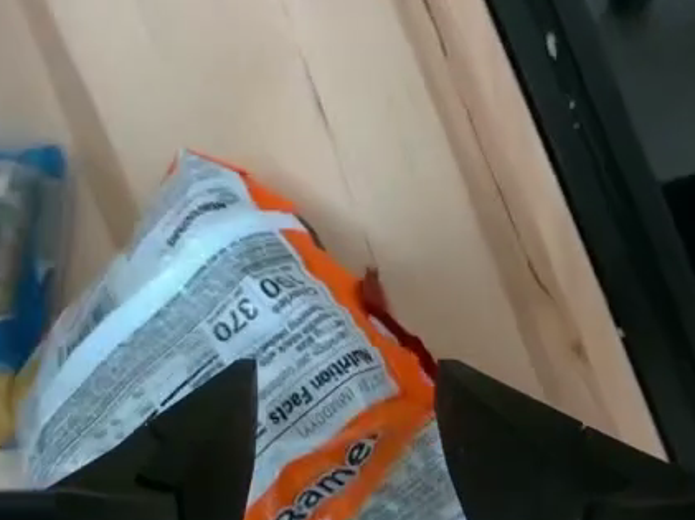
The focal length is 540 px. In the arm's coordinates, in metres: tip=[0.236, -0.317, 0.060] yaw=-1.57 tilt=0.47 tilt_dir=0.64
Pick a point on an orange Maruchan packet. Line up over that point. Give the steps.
Orange Maruchan packet: at (223, 289)
Where the gripper would land: (363, 373)
Error right in the picture ≈ -0.035 m
Error up in the picture ≈ 0.020 m
Picture right, in the arm's axes = (cos(yaw), sin(yaw)) = (cos(-1.57), sin(-1.57)) = (0.001, -1.000)
Picture up, in the arm's axes = (-sin(yaw), cos(yaw)) = (1.000, 0.001)
Move = error right * picture right + error up * picture up = -0.035 * (0.001, -1.000) + 0.020 * (1.000, 0.001) = (0.020, 0.035) m
Target = tip + move = (0.236, -0.317) + (0.020, 0.035) = (0.256, -0.282) m
Length of the move = sqrt(0.020^2 + 0.035^2) = 0.040 m
Lined up before moving (within 0.02 m)? 0.040 >= 0.02, so no
